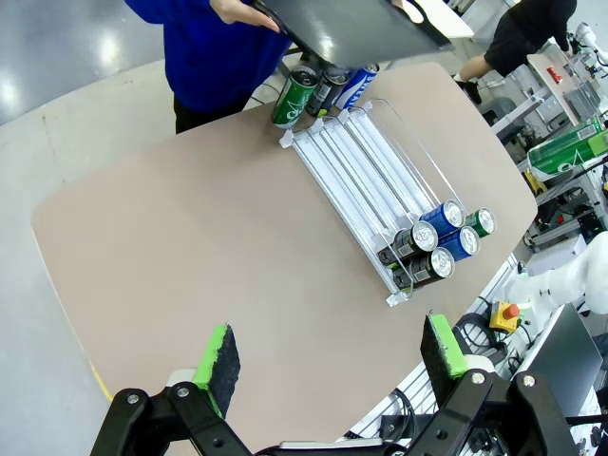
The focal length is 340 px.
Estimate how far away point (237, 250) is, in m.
0.550
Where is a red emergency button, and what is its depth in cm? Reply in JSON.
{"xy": [511, 313], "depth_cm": 79.4}
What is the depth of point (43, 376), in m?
0.987
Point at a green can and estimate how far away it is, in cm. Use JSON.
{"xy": [300, 85], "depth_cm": 55.0}
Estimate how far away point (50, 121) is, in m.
1.324
